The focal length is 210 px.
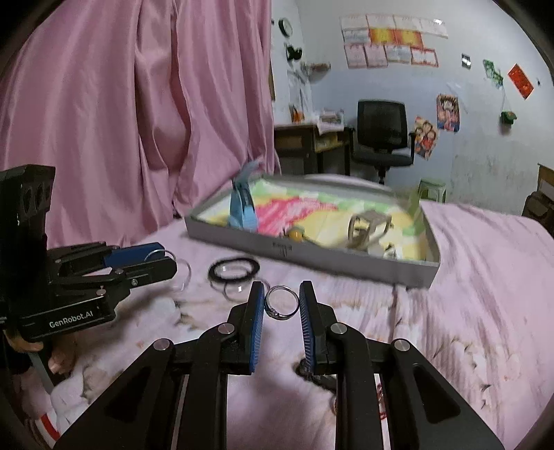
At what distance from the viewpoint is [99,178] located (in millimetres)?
389

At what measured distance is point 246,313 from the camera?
0.288ft

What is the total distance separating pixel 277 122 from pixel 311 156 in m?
0.59

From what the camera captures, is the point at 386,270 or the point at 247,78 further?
the point at 247,78

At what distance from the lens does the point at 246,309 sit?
91 mm

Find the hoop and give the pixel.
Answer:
[160, 255]

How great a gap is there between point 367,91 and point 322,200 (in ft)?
6.23

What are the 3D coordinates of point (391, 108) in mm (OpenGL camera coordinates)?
(982, 1091, -1440)

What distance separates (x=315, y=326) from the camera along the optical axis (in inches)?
3.04

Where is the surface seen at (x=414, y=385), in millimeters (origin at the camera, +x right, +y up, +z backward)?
(40, -45, -41)

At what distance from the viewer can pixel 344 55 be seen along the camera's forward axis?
148.6 cm

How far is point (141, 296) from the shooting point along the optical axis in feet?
0.57

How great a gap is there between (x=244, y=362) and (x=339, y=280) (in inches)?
6.72

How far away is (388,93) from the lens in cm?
149.5

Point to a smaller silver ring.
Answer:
(282, 301)

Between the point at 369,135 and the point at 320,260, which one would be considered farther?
the point at 369,135

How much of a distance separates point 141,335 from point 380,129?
198.5cm

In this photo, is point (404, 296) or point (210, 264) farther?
point (210, 264)

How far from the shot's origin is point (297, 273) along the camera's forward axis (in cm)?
22.3
